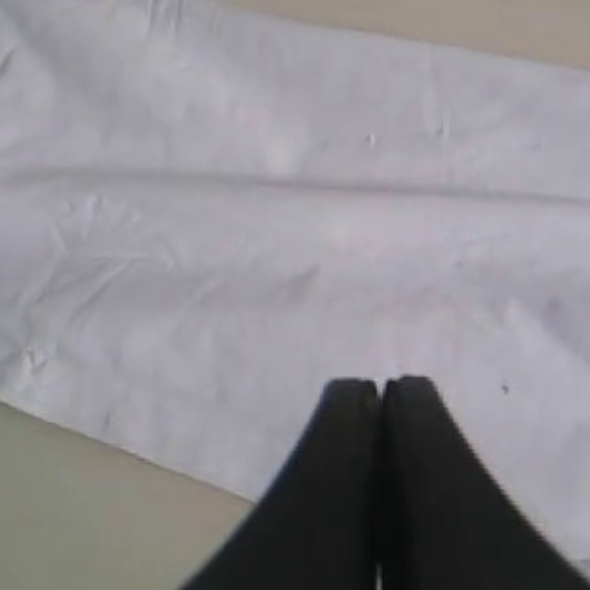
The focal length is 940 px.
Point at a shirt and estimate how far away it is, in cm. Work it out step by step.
Position in the image: (339, 225)
Opposite edges: (188, 475), (302, 25)
Size in pixels = sqrt((302 - 188)**2 + (475 - 25)**2) = 464 px
Real size ~ 21.8 cm
Depth = focal length * real size / size in pixels = 940 * 21.8 / 464 = 44.2 cm
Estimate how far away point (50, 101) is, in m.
0.466
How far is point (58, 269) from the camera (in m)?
0.432
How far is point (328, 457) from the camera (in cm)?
9.4
